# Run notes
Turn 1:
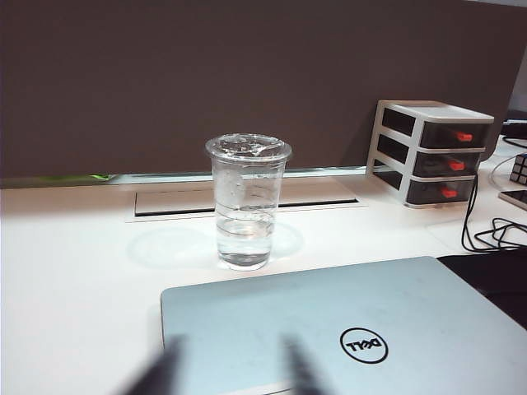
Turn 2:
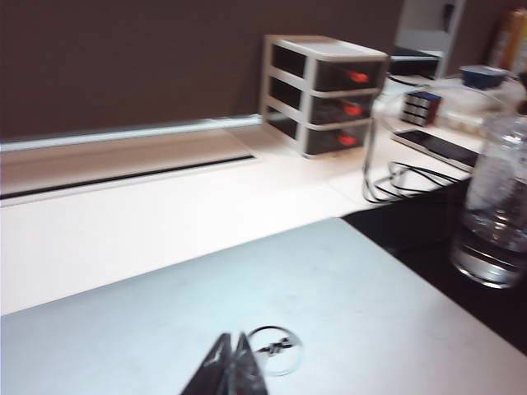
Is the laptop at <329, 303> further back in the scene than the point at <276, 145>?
no

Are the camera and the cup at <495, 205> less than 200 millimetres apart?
no

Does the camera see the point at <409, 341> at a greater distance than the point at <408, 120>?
no

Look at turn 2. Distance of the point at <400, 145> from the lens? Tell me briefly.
Close to 689 millimetres.

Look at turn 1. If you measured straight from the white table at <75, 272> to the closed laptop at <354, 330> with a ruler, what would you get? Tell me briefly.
Somewhere around 305 millimetres.

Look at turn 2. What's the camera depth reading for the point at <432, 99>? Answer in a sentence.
That's 773 millimetres.

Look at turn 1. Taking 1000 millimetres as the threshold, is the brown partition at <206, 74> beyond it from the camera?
no

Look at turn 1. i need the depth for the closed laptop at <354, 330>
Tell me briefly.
334 millimetres or so.

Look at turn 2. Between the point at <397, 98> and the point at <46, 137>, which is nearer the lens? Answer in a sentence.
The point at <46, 137> is in front.

